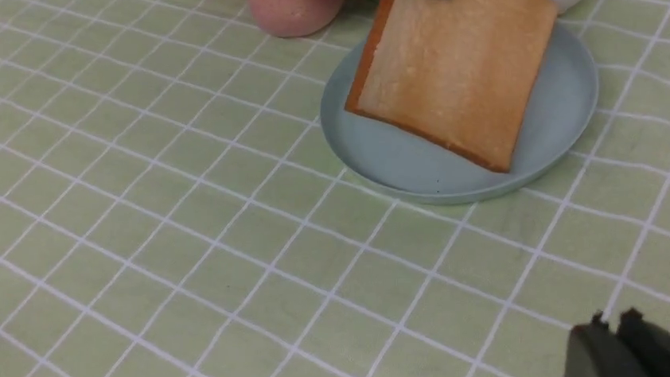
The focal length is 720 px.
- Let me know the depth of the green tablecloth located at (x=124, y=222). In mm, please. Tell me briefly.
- Depth: 519 millimetres.
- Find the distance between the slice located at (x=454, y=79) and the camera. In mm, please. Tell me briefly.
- Depth: 440 millimetres.
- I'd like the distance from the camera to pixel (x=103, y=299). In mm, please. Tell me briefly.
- Estimated at 477 millimetres.
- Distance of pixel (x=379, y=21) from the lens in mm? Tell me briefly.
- 421 millimetres from the camera.
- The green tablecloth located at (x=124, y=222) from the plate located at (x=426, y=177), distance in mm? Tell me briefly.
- Approximately 218 millimetres.
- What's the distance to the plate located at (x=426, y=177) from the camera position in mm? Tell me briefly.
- About 473 millimetres from the camera.
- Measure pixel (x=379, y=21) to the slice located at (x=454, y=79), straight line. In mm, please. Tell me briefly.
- Straight line: 59 millimetres.
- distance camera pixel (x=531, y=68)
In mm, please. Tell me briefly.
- Pixel (x=531, y=68) sits about 463 millimetres away.
